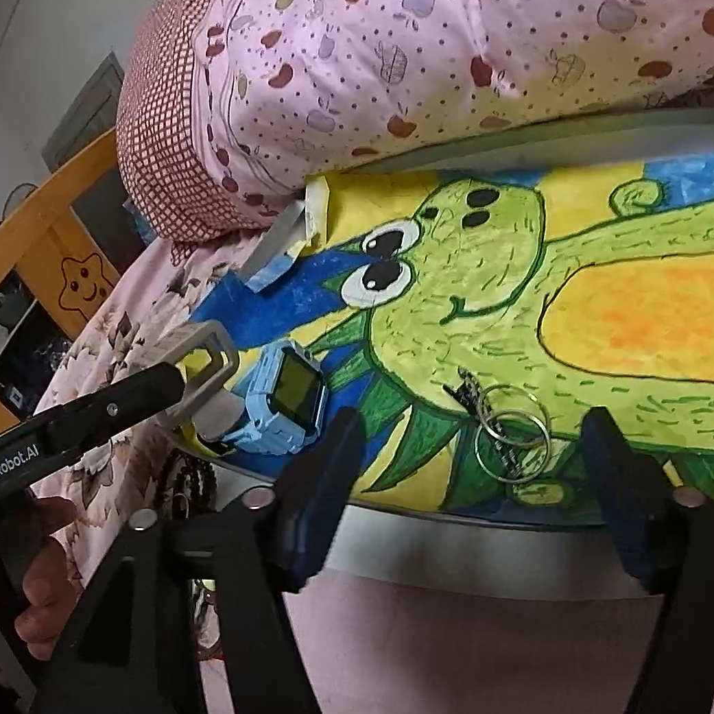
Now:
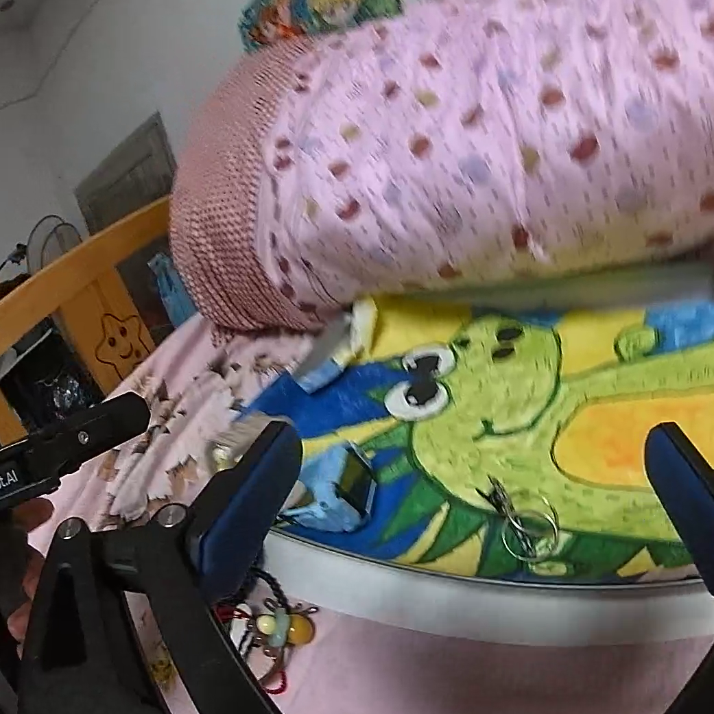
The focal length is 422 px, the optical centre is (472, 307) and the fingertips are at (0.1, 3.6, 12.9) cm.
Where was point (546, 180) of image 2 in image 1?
out of view
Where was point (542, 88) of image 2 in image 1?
out of view
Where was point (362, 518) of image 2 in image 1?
[309, 435]
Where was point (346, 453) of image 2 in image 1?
[282, 355]
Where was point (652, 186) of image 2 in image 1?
out of view
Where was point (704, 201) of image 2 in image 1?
[706, 18]
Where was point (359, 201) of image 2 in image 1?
[290, 63]
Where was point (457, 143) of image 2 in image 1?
out of view
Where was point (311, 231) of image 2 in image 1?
[242, 109]
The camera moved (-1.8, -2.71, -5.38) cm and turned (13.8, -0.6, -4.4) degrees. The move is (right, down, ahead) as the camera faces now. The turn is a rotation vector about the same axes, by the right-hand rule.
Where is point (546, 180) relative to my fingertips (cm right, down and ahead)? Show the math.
In image 1: out of view, so can't triangulate
Estimated depth ≈ 25.4 cm
Right of the camera ≈ 4.6 cm
Down from the camera ≈ -7.9 cm
Offset = (right, down, depth) - fingertips = (4.6, -7.9, 25.4) - (0.1, 3.6, 12.9) = (4.5, -11.5, 12.5) cm
If I closed now, would that point be between the fingertips? no
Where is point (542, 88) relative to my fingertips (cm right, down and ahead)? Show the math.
In image 1: out of view, so can't triangulate
Estimated depth ≈ 25.7 cm
Right of the camera ≈ 4.7 cm
Down from the camera ≈ -14.9 cm
Offset = (right, down, depth) - fingertips = (4.7, -14.9, 25.7) - (0.1, 3.6, 12.9) = (4.6, -18.5, 12.8) cm
If I closed now, would that point be between the fingertips? no
